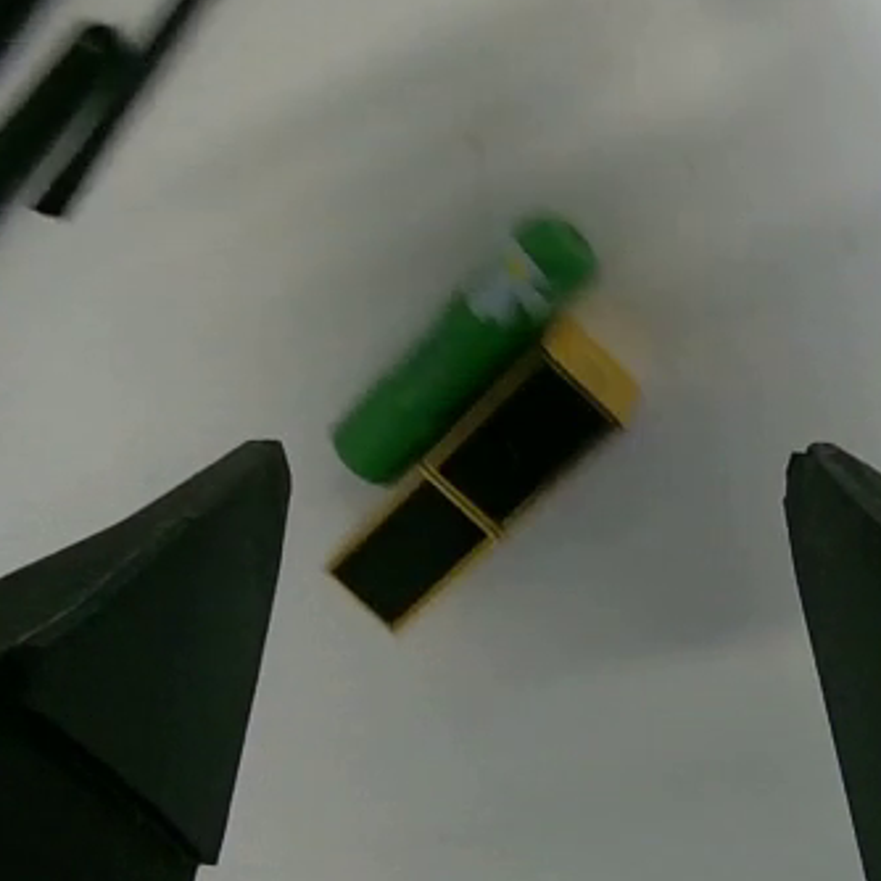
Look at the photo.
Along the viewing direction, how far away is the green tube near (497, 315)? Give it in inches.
7.9 in
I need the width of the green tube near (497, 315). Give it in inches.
0.6 in
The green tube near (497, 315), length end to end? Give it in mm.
69 mm
